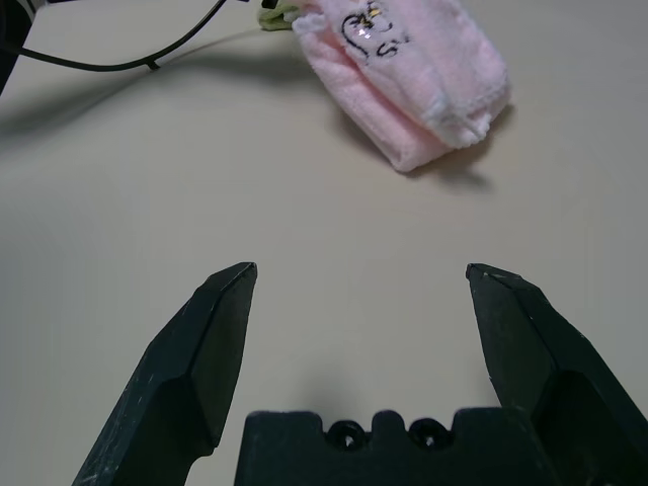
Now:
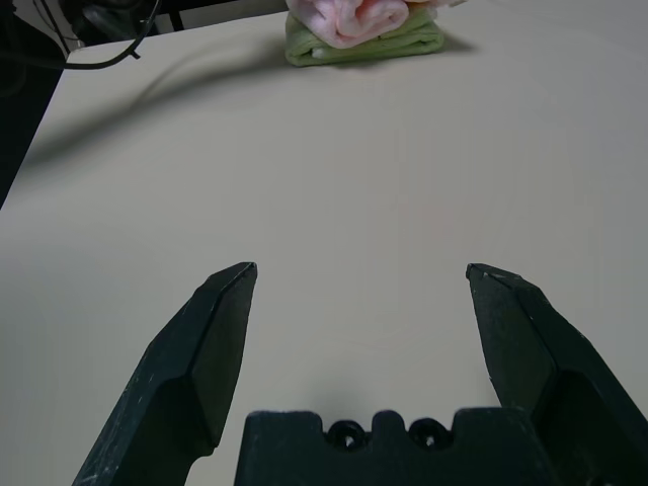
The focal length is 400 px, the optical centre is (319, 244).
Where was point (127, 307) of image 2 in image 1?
[99, 242]
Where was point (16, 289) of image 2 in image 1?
out of view
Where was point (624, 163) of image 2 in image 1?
[566, 124]
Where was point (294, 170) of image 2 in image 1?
[262, 124]
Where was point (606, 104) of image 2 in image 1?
[560, 72]
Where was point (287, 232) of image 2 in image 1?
[252, 178]
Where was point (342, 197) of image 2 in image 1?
[306, 149]
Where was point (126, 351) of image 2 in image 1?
[98, 279]
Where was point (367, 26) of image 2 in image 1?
out of view
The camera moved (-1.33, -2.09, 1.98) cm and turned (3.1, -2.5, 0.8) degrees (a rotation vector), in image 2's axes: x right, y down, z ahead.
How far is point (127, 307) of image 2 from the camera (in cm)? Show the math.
Match in image 1: (99, 242)
Lens distortion: small
Corrected for the turn = (99, 242) rotated by (-3.1, 2.5, -0.8) degrees = (121, 266)
Disparity in y = 266 - 307 = -41 px
Pixels from centre = 266 - 244 = 22 px
Depth = (focal length * move down - pixels from centre * move ahead) / disparity = (400 * (-2.09) - 22 * 1.98) / (-41) = (-836 - 43.56) / (-41) = -879.56 / (-41) = 21.5 cm
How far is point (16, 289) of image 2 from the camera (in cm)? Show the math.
Match in image 1: out of view, so can't triangulate
Estimated depth ~ 22.8 cm
